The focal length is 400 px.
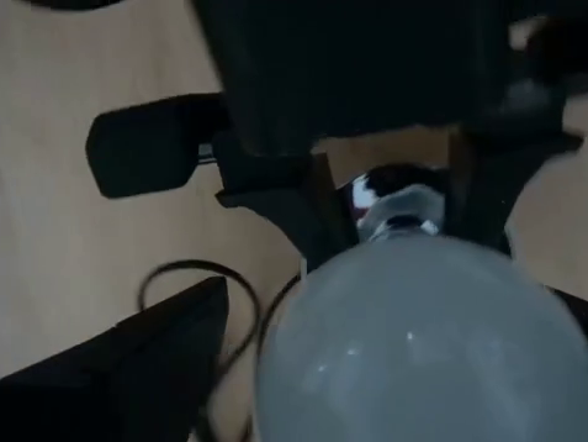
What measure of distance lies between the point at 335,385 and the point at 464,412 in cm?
2.1

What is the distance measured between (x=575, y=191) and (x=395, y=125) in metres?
0.151

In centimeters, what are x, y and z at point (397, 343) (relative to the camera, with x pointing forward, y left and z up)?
(6.4, -1.7, -2.0)

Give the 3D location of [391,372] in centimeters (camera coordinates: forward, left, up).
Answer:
(6.3, -1.6, -2.4)

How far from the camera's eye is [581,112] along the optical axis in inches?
6.48

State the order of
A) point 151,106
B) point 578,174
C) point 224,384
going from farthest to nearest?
point 224,384
point 578,174
point 151,106

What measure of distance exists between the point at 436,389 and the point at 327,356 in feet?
0.060

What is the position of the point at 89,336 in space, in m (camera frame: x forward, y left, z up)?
(0.246, 0.120, -0.068)

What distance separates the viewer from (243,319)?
0.717 ft

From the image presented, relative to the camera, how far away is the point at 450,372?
61 mm

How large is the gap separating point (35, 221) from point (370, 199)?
201mm

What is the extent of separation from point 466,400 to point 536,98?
8.7cm

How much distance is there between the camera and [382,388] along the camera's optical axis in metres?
0.063

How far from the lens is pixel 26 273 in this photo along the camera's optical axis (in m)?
0.253

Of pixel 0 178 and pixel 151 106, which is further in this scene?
pixel 0 178

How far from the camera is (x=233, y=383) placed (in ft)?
0.724

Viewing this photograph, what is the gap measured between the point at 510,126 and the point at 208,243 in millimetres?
159

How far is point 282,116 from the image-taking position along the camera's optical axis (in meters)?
0.064

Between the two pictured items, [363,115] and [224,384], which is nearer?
[363,115]

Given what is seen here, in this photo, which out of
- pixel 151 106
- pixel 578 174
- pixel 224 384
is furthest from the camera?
pixel 224 384

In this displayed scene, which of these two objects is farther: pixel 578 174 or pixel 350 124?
pixel 578 174

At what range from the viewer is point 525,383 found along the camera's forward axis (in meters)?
0.061

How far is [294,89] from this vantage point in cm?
6.1
